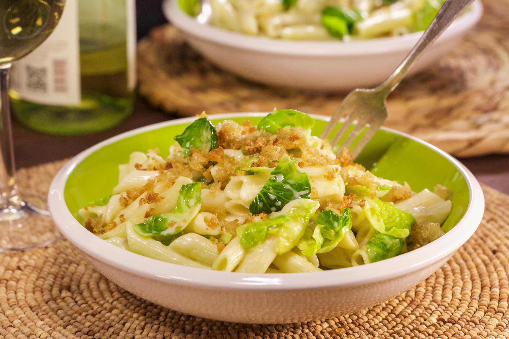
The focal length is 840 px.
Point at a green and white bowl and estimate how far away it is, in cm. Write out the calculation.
Pixel: (265, 286)
Edges: (63, 234), (470, 234)
Size in the image = 470 - 63 = 407 px
Real size ≈ 20.2 cm
Depth = focal length · real size / size in the image = 840 · 20.2 / 407 = 41.7 cm
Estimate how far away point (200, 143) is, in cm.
49.0
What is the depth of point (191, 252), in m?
0.448
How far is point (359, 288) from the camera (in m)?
0.402
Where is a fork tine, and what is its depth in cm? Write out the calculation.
Pixel: (353, 134)
Edges: (338, 151), (365, 119)
Size in the image = √((365 - 338)² + (151 - 119)²) = 42 px
Real size ≈ 2.7 cm
Depth = focal length · real size / size in the image = 840 · 2.7 / 42 = 54.0 cm
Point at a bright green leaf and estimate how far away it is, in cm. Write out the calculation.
Pixel: (279, 226)
Edges: (239, 242), (319, 204)
Size in the image = √((319 - 239)² + (242 - 204)²) = 89 px
Real size ≈ 4.5 cm
Depth = focal length · real size / size in the image = 840 · 4.5 / 89 = 42.5 cm
